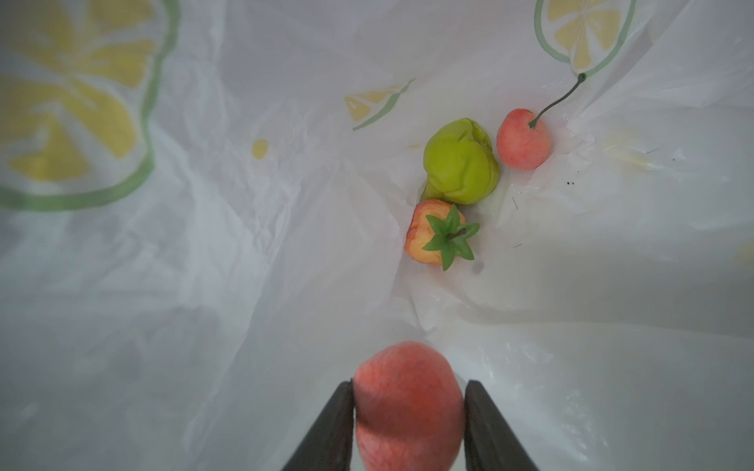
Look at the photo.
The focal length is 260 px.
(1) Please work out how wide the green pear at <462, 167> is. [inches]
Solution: 2.3
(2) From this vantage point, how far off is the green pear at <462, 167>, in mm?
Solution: 206
